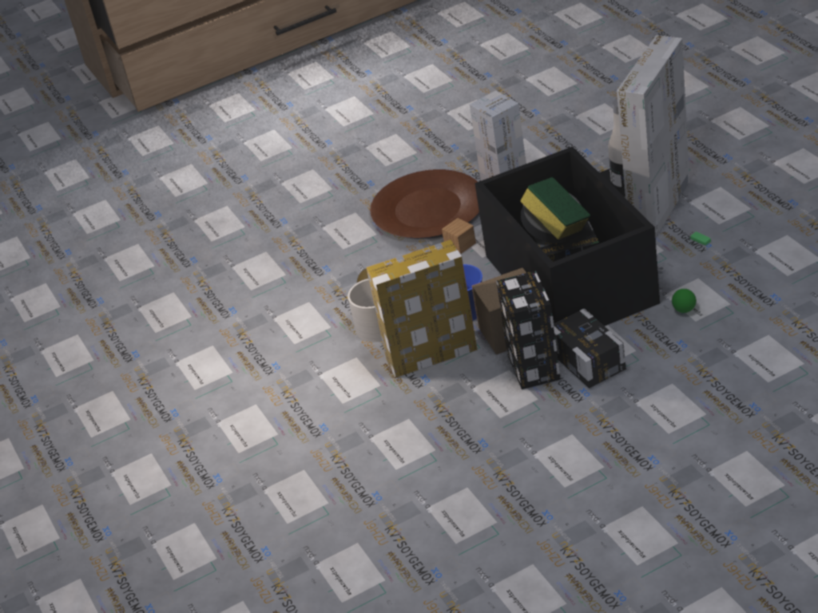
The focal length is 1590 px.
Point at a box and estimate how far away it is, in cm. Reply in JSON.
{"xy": [655, 130], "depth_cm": 283.3}
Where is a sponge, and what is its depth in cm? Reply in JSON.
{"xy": [555, 208], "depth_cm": 278.2}
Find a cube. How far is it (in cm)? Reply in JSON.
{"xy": [460, 235], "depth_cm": 297.7}
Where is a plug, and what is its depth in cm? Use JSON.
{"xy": [699, 238], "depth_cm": 291.2}
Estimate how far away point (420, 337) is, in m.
2.72
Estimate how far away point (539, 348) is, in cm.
263.3
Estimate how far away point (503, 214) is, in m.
2.79
